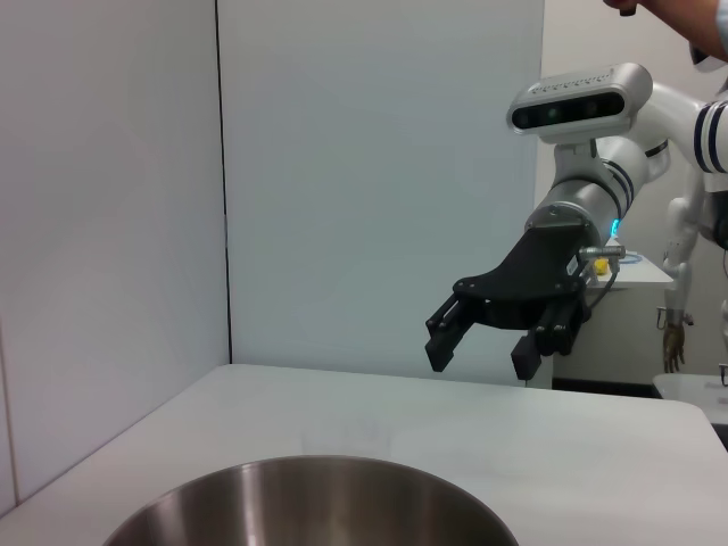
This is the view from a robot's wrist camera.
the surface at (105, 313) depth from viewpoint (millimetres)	678
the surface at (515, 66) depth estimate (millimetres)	781
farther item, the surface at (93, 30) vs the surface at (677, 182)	surface at (677, 182)
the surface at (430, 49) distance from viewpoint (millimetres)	800
